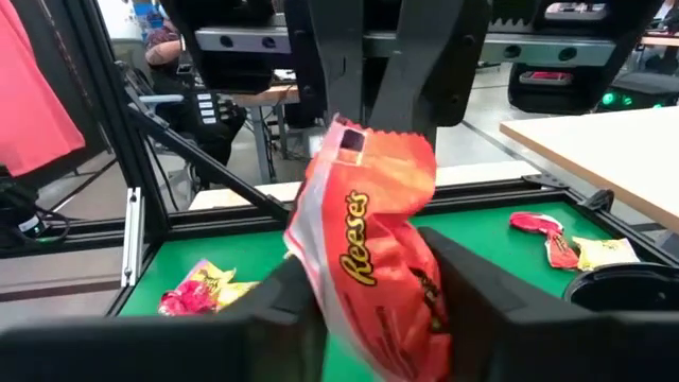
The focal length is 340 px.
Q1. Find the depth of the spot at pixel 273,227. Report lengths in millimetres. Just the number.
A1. 599

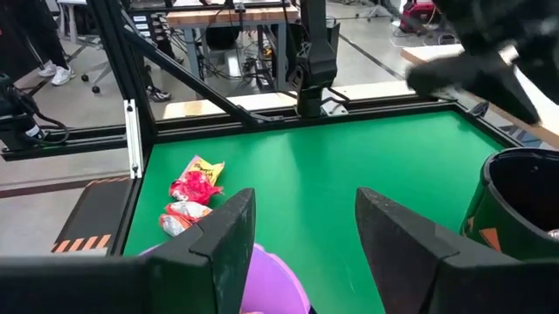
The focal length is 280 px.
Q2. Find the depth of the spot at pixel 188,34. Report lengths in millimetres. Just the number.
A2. 1769

